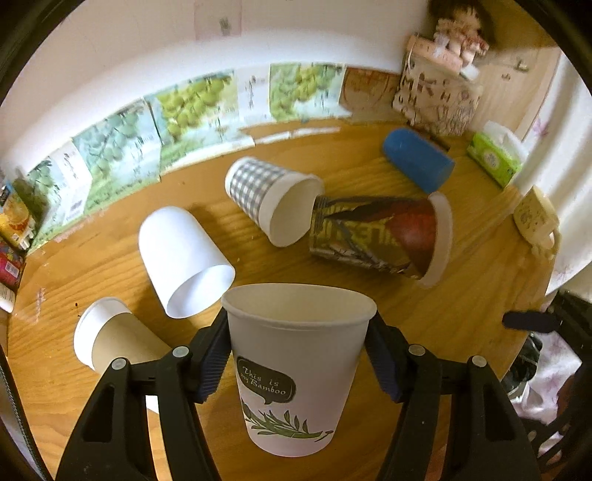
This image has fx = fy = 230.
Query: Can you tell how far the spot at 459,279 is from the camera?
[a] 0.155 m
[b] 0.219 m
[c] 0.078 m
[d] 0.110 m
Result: b
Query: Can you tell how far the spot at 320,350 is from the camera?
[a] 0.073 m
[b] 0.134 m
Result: a
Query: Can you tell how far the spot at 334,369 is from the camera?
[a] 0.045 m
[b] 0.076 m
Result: b
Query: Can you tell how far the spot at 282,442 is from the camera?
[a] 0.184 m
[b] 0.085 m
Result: b
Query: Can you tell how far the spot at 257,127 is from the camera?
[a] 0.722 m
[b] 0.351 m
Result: b
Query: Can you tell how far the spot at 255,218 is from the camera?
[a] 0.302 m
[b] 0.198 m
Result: b
